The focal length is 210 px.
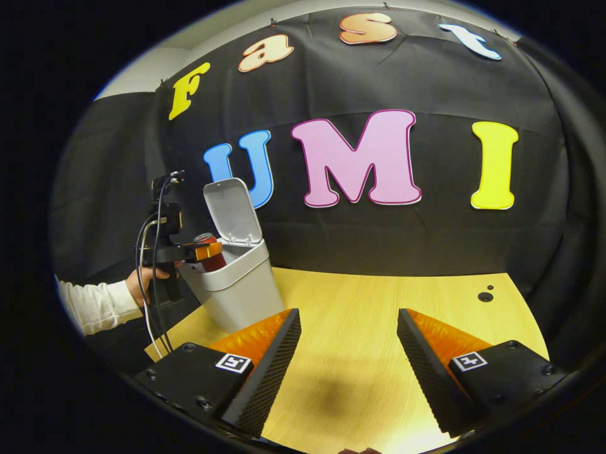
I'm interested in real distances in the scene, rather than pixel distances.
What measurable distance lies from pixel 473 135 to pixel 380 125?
0.27 m

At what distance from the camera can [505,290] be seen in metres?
0.39

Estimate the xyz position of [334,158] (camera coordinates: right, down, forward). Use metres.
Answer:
(0.085, -0.222, 0.542)

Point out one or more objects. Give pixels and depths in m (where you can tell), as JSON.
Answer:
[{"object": "sleeve", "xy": [95, 304]}, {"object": "can", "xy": [214, 264], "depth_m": 0.410}, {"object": "bin", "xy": [243, 287], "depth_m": 0.447}, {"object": "worktop", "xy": [363, 328], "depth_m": 0.486}]

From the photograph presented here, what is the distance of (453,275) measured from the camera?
56.0 centimetres

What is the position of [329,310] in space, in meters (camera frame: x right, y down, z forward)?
(0.077, 0.303, 0.592)

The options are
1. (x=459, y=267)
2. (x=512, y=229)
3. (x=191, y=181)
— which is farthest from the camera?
(x=191, y=181)

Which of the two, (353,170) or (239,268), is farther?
(353,170)

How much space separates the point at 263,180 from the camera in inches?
26.29

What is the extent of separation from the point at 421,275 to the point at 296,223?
1.639 feet

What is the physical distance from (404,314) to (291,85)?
2.323 ft

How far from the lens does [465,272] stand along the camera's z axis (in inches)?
20.73

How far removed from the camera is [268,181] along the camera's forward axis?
66.3cm

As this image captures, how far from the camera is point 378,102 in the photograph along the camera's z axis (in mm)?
426

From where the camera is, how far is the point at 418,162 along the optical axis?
45.1 centimetres

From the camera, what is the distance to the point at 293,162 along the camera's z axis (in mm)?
606

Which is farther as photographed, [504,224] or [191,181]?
[191,181]
